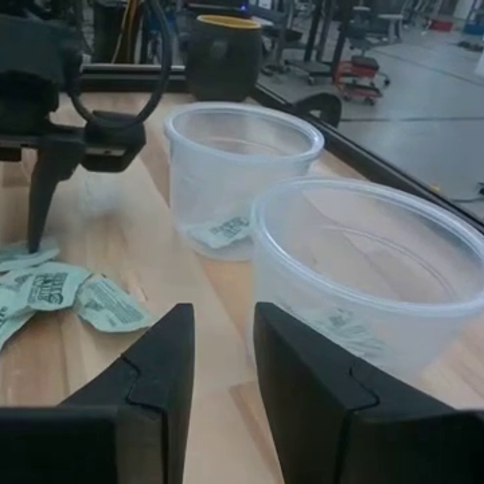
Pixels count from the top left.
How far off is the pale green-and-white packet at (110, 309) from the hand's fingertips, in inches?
Approx. 6 inches.
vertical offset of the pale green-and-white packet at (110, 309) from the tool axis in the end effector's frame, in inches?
3 inches down.
